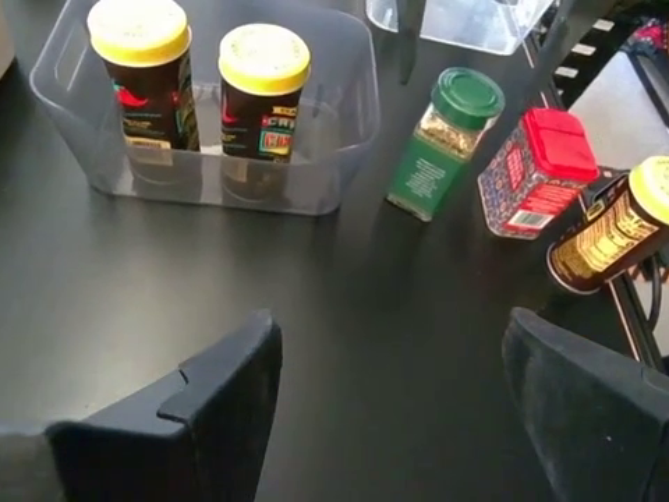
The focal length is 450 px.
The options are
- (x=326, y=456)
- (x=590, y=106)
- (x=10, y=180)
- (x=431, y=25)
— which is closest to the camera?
(x=326, y=456)

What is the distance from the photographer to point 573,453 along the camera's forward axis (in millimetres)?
76

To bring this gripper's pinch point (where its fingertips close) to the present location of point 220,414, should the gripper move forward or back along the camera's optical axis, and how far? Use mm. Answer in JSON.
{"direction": "back", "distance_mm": 41}

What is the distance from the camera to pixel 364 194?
0.359 meters

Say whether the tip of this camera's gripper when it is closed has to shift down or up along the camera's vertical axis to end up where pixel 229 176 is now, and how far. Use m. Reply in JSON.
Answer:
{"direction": "up", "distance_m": 0.068}

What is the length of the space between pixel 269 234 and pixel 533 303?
7.97 inches

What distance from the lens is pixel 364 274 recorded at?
0.319 meters

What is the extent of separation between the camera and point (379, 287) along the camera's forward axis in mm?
316

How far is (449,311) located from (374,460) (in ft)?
0.377

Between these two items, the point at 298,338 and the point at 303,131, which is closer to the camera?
the point at 298,338

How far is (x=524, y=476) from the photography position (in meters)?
0.263

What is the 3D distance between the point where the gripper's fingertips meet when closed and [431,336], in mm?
205

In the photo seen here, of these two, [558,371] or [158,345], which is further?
[158,345]

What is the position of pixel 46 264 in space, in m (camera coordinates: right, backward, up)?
(-0.174, -0.277, -0.008)

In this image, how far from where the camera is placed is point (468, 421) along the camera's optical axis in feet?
0.905

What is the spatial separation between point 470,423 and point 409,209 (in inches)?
6.34

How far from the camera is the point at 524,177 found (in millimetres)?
320

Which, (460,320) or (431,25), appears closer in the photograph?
(460,320)

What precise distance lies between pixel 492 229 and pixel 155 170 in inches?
9.97

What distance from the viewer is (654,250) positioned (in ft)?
0.960

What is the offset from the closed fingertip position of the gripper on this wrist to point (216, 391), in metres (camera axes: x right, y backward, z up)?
(-0.031, 0.042, -0.001)

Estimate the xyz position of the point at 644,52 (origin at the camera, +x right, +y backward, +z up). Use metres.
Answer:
(1.597, -2.256, 1.023)

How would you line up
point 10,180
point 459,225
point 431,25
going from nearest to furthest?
point 10,180
point 459,225
point 431,25

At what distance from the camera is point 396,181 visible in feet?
1.121

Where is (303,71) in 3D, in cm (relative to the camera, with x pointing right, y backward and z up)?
(-1.7, -24.8, 9.8)

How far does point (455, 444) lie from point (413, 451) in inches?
1.07

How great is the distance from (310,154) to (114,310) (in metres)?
0.187
